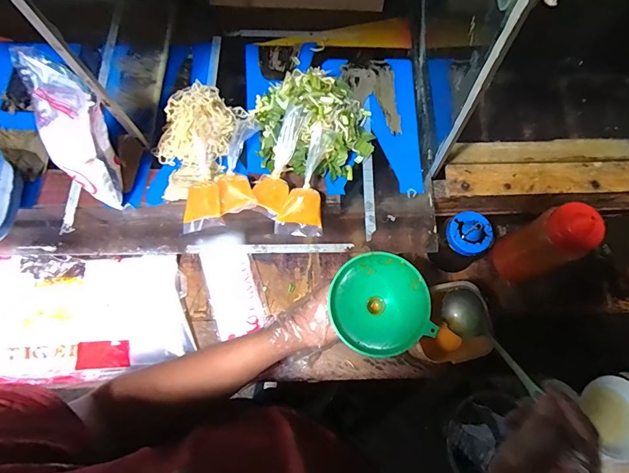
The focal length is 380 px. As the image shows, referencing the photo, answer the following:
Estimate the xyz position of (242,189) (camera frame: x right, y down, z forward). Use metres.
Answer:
(-0.085, -0.057, 0.466)

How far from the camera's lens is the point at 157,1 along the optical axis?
22.93 inches

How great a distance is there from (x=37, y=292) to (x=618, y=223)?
88.6 centimetres

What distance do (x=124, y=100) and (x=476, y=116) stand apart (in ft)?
1.862

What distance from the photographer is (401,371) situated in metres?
0.547

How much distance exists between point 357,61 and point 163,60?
11.03 inches

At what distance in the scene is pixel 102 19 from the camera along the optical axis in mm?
593

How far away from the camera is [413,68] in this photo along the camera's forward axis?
55.4 centimetres

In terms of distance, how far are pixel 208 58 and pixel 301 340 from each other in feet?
1.383

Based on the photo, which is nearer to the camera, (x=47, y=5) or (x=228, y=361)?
(x=228, y=361)

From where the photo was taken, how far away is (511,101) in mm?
647

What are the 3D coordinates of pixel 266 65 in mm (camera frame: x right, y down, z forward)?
(-68, -250, 557)

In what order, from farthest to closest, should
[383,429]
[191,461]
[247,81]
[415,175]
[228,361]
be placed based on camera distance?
[383,429] > [247,81] > [415,175] > [228,361] > [191,461]

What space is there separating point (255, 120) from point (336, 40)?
19.4 centimetres

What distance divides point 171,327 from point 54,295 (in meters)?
0.184

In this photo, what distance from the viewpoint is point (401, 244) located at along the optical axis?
597mm

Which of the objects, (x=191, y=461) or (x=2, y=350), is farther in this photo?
(x=2, y=350)

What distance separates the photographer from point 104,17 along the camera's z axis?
596 millimetres

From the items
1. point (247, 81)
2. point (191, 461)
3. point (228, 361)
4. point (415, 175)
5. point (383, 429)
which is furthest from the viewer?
point (383, 429)

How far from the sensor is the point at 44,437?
307mm

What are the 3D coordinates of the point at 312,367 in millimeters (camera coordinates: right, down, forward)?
(0, 189, 554)

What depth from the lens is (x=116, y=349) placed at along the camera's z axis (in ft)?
1.856

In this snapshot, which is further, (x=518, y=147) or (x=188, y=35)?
(x=188, y=35)
